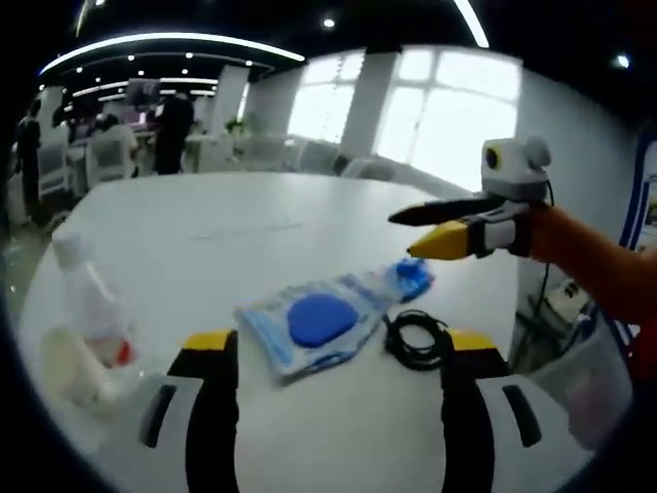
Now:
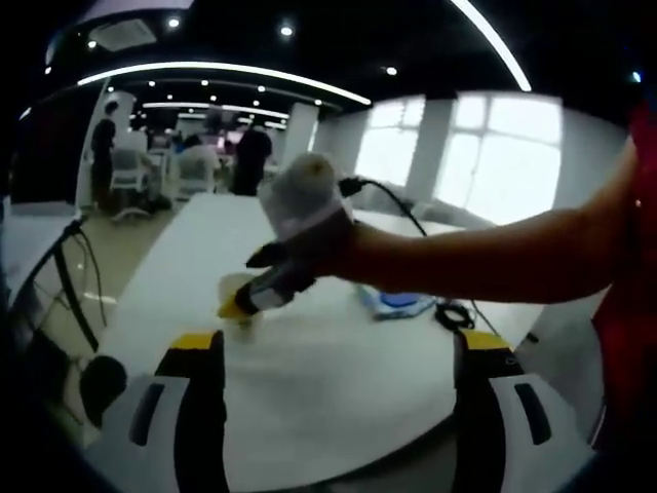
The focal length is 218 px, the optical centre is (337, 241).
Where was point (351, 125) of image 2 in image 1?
[284, 84]
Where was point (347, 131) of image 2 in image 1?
[279, 91]
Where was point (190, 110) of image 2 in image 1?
[119, 90]
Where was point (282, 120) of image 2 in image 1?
[212, 86]
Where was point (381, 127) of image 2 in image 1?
[316, 84]
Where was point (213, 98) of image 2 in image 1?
[140, 72]
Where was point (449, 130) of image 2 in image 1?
[390, 84]
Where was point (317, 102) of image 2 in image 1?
[248, 63]
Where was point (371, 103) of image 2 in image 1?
[305, 59]
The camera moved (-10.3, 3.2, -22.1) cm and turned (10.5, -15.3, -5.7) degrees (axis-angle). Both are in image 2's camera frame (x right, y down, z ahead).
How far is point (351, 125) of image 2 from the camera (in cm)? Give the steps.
Same point in image 1: (284, 84)
Lens distortion: too large to triangulate
Estimated depth: about 511.1 cm
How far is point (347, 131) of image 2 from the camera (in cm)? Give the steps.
Same point in image 1: (279, 91)
Lens distortion: too large to triangulate
Estimated depth: about 528.1 cm
